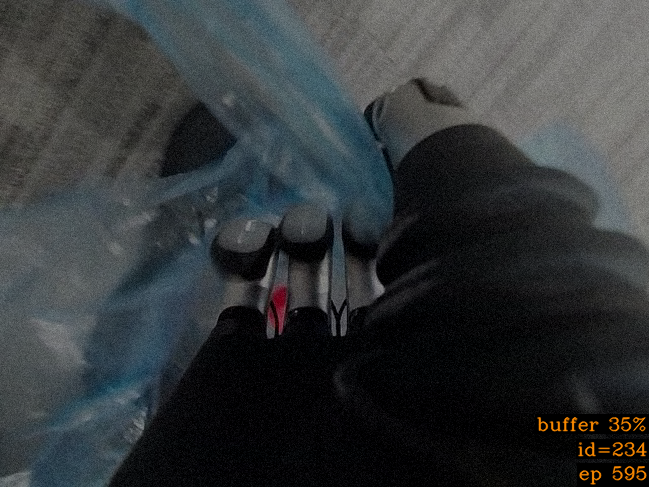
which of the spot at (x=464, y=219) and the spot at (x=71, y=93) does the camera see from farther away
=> spot at (x=71, y=93)
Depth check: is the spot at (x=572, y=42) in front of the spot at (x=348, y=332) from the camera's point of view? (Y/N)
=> N
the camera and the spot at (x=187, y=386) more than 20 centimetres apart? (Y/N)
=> N
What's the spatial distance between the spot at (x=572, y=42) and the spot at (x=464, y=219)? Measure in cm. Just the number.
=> 57.7
